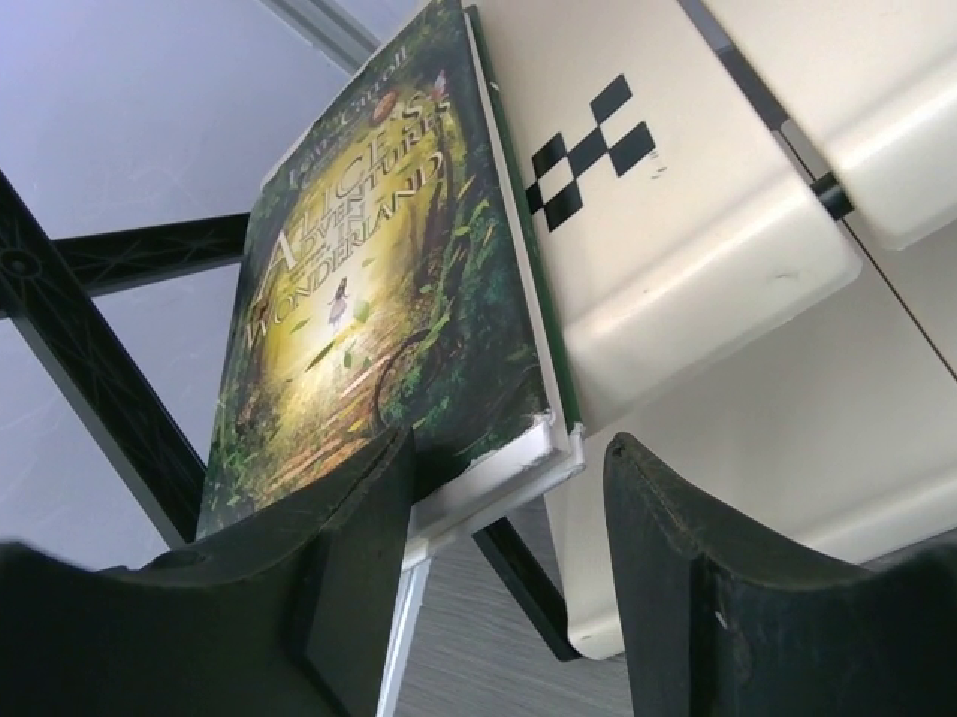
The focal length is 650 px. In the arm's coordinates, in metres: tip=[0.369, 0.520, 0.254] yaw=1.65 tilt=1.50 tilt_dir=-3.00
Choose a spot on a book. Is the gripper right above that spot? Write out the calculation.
Book: pixel (394, 335)
Going straight down, the gripper lands at: (506, 444)
Error right in the image ≈ -0.027 m
Error up in the image ≈ 0.036 m
Image right, in the arm's axes = (cos(yaw), sin(yaw)) = (cos(1.65), sin(1.65)) = (-0.079, 0.997)
Image up, in the arm's axes = (-sin(yaw), cos(yaw)) = (-0.997, -0.079)
Move = error right * image right + error up * image up = -0.027 * (-0.079, 0.997) + 0.036 * (-0.997, -0.079) = (-0.034, -0.030) m
New position = tip + move = (0.369, 0.520) + (-0.034, -0.030) = (0.335, 0.490) m
Distance to move = sqrt((-0.034)^2 + (-0.030)^2) = 0.045 m
Lined up (within 0.02 m)? 0.045 >= 0.02, so no
